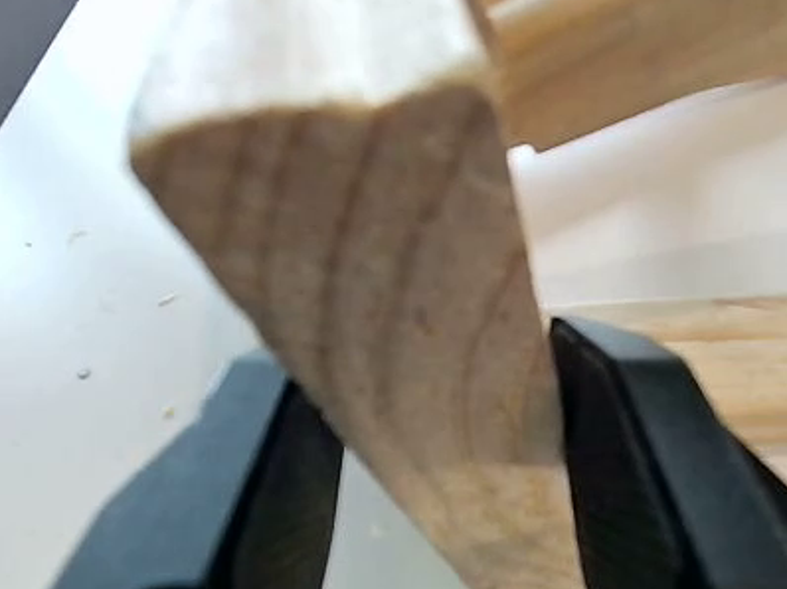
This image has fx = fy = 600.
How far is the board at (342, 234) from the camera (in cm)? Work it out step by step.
Real span ≈ 3.0 cm
Edges: (203, 264), (515, 198)
Apparent span = √((515 - 203)² + (264 - 198)²) = 319 px
Depth = focal length × real span / apparent span = 600 × 3.0 / 319 = 5.6 cm
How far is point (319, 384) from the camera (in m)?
0.07
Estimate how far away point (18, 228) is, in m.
0.28
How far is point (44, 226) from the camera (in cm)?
28.1
